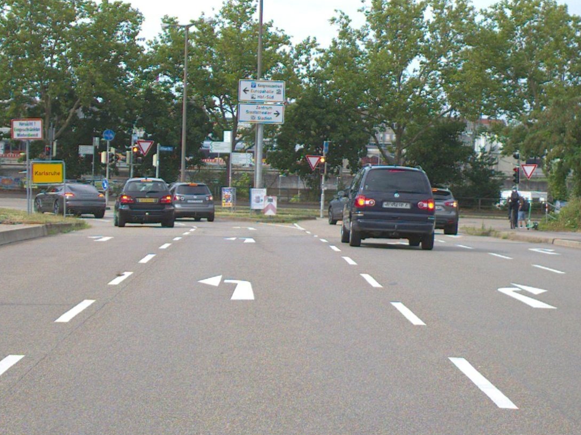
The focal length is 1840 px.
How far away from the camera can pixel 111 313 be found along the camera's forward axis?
58.3ft

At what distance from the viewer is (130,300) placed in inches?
766

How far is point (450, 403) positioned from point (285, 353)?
295cm

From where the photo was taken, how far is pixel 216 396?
11.5m

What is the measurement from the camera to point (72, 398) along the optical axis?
37.3ft

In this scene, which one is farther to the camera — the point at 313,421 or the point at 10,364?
the point at 10,364

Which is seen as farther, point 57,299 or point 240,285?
point 240,285

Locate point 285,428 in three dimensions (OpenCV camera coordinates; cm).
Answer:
(-3, 117, 1025)

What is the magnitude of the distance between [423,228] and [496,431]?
90.0ft

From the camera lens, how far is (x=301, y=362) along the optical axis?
1363cm

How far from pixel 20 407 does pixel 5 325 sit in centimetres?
536

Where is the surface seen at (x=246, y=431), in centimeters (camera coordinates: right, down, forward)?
(-24, 117, 1012)

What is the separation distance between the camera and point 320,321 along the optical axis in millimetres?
17308

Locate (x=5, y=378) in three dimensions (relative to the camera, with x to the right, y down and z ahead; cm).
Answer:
(-192, 108, 1239)

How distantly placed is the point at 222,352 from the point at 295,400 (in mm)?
2836

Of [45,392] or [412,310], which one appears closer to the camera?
[45,392]

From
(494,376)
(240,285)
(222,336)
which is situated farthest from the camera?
(240,285)

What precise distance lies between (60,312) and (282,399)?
21.6 ft

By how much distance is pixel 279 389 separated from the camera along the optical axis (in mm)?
12002

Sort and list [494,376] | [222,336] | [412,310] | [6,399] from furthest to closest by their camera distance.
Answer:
[412,310] > [222,336] > [494,376] > [6,399]

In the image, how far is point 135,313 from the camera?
17774 mm

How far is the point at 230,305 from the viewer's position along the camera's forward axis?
62.5 feet

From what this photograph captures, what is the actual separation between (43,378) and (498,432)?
3.47 meters
